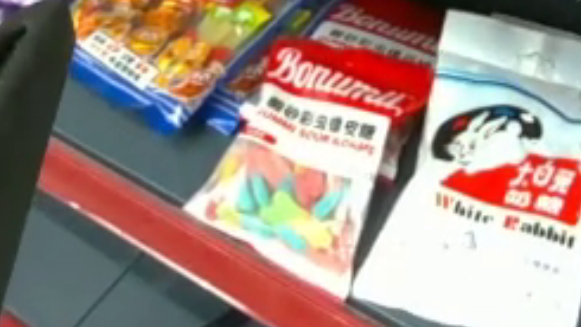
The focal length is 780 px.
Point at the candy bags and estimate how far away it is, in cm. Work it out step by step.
Location: (311, 119)
Edge pixels: (264, 255), (365, 51)
Apparent size = √((365 − 264)² + (255 − 51)²) = 228 px
Real size ≈ 16.8 cm
Distance from the camera = focal length × real size ÷ apparent size = 780 × 16.8 ÷ 228 = 57.5 cm
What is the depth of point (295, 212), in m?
0.521
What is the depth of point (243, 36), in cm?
62.5
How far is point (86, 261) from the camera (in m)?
0.970
